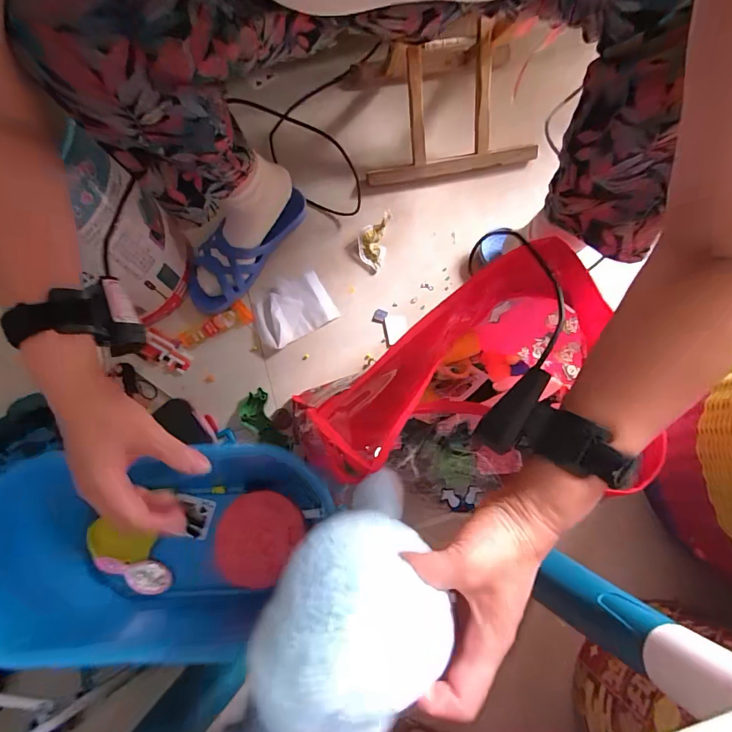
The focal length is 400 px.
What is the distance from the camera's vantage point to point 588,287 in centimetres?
39.1

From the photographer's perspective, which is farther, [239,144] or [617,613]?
[239,144]

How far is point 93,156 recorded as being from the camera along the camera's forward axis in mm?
462

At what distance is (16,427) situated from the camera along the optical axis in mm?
624

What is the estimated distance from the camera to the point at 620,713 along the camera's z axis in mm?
442

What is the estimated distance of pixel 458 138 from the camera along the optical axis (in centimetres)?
77.1

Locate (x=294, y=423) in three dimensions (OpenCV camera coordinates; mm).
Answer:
(-112, 90, 634)

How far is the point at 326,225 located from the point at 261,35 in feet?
1.177

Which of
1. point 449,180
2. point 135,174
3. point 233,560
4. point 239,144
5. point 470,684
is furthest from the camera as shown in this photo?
point 449,180

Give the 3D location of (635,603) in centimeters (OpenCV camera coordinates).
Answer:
(21.3, 18.8, 31.9)

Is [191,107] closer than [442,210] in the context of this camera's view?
Yes

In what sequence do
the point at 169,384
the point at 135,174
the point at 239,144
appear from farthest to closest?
the point at 169,384 > the point at 239,144 > the point at 135,174

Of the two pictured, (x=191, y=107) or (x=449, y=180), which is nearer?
(x=191, y=107)

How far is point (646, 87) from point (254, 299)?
1.868ft

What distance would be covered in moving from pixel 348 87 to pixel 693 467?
0.856 m

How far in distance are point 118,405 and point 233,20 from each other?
0.324 m

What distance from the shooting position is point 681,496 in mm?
490

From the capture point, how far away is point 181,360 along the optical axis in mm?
672

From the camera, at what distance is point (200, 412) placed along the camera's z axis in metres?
0.646

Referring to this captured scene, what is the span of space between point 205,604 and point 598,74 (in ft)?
2.417

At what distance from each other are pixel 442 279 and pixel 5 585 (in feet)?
2.307

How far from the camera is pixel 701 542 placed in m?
0.470

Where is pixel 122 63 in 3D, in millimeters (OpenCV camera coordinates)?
(-160, -199, 266)
